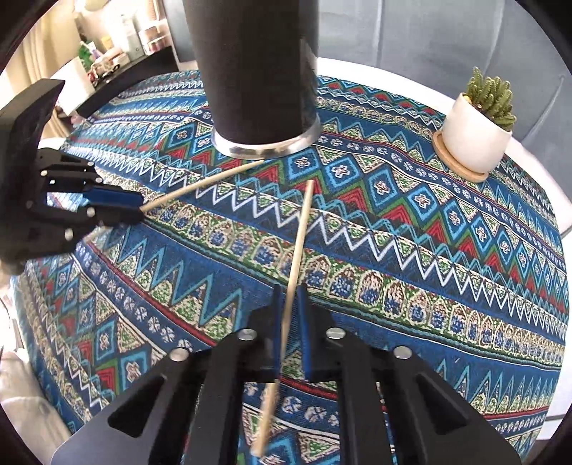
**Question:** From where this photo was taken, how far away is the surface at (226, 73)?
**Answer:** 0.124 m

**Question:** Along the viewing direction, how far away is the surface at (322, 351)?
**Answer:** 0.071 m

**Question:** I'd like the distance from the camera to the surface at (386, 175).
**Answer:** 0.173 m

